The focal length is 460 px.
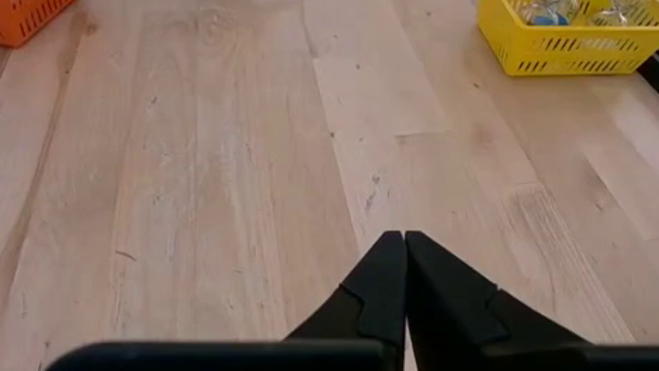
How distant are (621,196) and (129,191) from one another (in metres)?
0.33

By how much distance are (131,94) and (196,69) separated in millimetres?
53

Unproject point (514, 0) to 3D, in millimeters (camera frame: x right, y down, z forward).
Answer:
(178, -177, 422)

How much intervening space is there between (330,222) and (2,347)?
0.581 feet

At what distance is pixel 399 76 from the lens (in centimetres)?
37.9

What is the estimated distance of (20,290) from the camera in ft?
0.83

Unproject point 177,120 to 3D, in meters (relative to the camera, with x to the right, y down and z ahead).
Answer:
(-0.108, -0.047, 0.335)

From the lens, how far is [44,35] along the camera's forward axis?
0.39m

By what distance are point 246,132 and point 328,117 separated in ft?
0.20

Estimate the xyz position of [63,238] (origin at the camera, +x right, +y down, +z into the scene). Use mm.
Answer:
(-151, 30, 272)

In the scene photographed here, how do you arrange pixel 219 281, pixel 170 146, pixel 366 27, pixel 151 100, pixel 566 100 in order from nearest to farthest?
pixel 219 281, pixel 170 146, pixel 151 100, pixel 566 100, pixel 366 27

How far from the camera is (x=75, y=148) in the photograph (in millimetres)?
314

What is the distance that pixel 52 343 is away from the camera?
236 millimetres

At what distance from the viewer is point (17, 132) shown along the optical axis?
1.045 feet

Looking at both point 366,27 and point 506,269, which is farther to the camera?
point 366,27

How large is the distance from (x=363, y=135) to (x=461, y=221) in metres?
0.10

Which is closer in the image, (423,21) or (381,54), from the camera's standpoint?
(381,54)

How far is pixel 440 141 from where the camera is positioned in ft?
1.10

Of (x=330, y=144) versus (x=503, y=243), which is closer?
(x=503, y=243)

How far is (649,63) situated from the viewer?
1.276 ft

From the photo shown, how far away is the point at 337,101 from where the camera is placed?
356mm

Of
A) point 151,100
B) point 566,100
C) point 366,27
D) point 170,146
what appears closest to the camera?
point 170,146

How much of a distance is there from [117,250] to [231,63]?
179 millimetres
